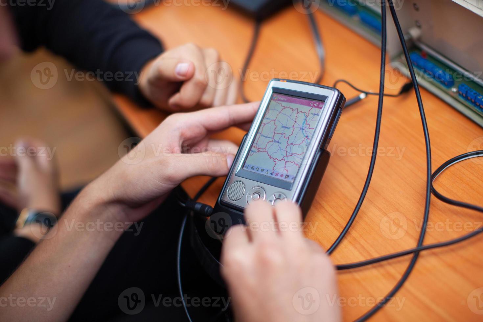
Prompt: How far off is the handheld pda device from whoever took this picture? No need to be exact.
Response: approx. 36 centimeters

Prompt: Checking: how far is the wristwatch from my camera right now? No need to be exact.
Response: approx. 58 centimeters

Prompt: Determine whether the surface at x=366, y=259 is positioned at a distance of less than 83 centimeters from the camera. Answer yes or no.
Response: yes

